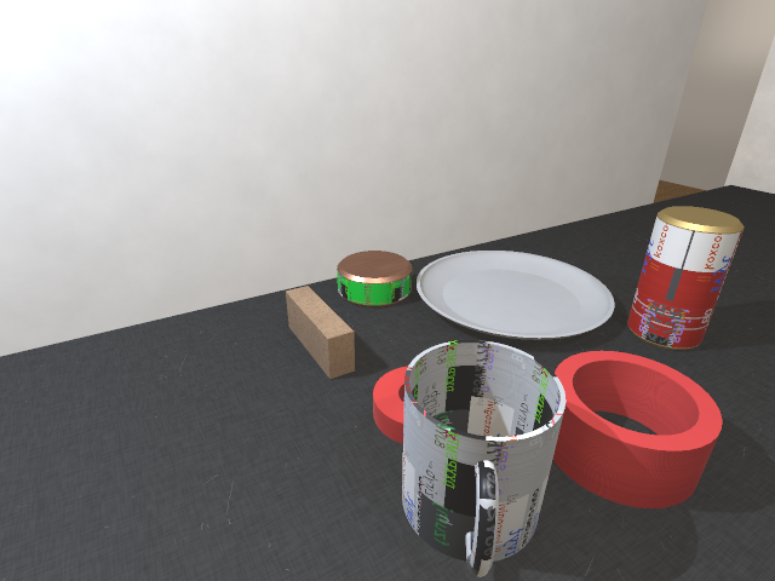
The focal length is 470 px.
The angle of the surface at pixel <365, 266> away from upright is 90 deg.
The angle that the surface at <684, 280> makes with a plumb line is 0 deg.
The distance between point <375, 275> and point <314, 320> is 11.8 centimetres.
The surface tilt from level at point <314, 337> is 90 deg.
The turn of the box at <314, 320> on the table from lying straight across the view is 59 deg.
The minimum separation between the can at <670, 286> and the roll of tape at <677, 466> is 10.6 centimetres.
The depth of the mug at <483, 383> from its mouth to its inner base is 8.8 centimetres.
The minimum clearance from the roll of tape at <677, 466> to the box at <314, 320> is 15.9 centimetres.
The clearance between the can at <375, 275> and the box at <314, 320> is 5.2 centimetres.
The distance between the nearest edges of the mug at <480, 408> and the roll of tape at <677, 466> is 2.7 centimetres.
